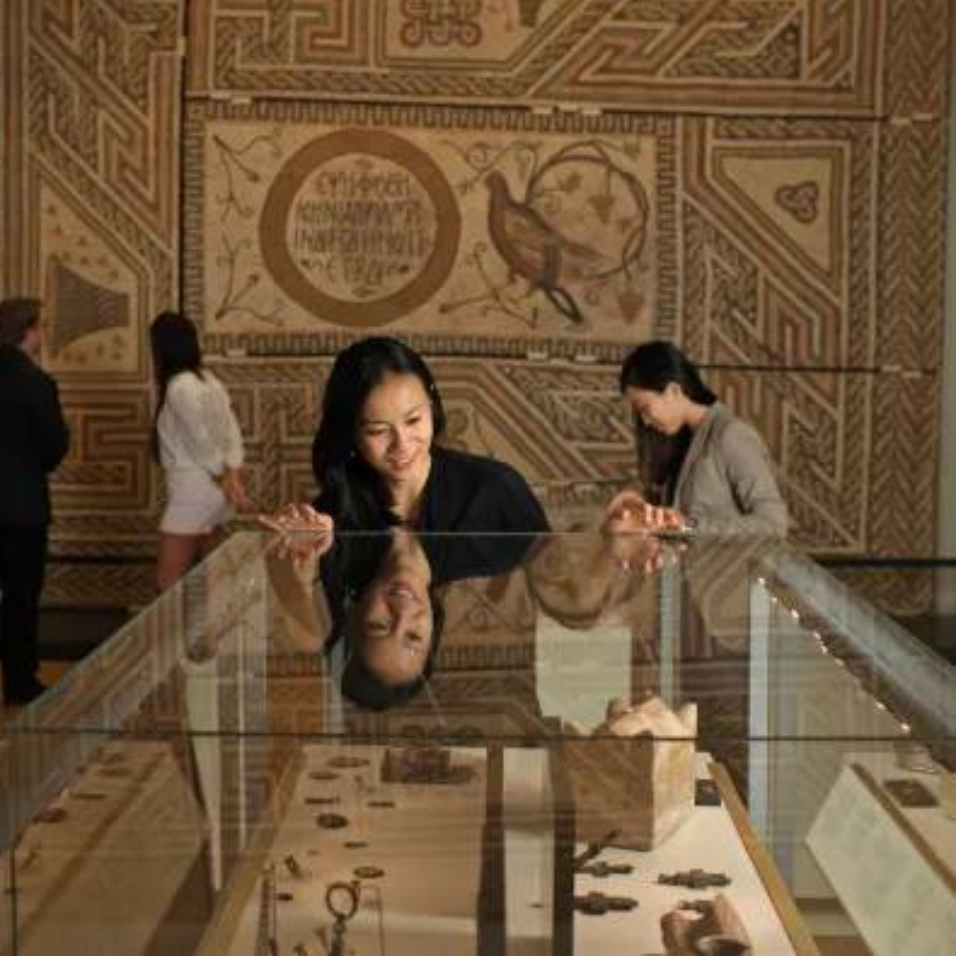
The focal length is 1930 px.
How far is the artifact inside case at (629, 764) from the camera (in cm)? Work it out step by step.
Edges: (647, 697), (647, 850)
True size ≈ 14.1 cm
Size in the image = 850 - 697 = 153 px
Depth = focal length * true size / size in the image = 1930 * 14.1 / 153 = 177.9 cm
